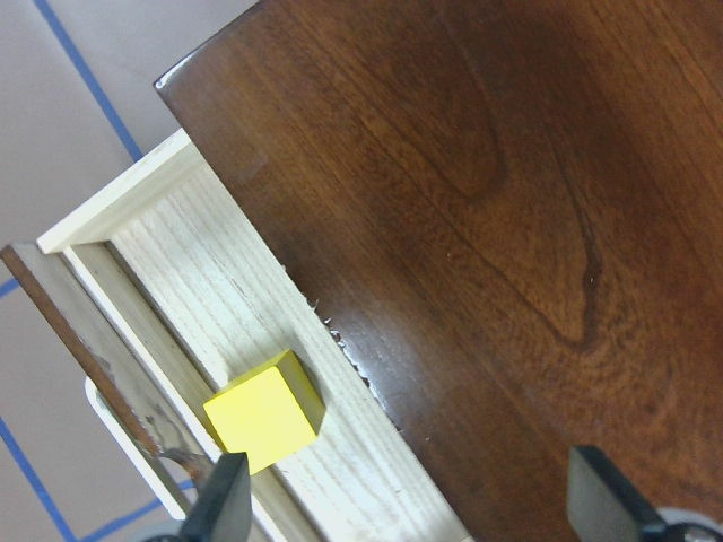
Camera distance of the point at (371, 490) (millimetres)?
344 mm.
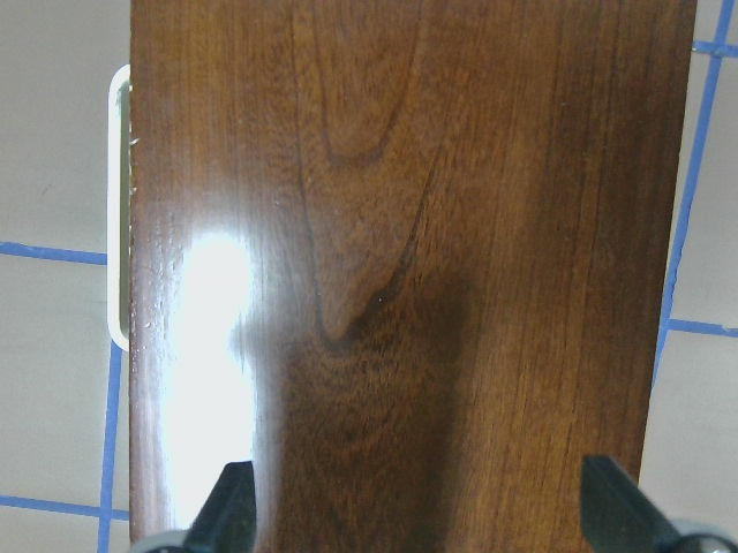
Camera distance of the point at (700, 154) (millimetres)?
458 mm.
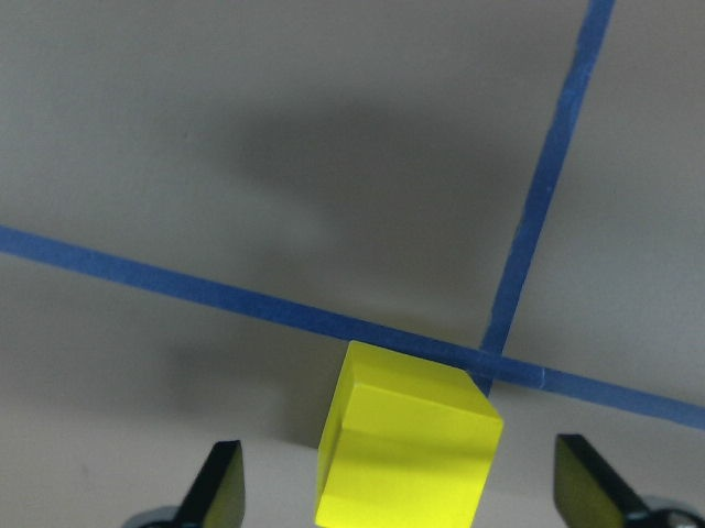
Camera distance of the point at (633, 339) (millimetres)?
213 mm.
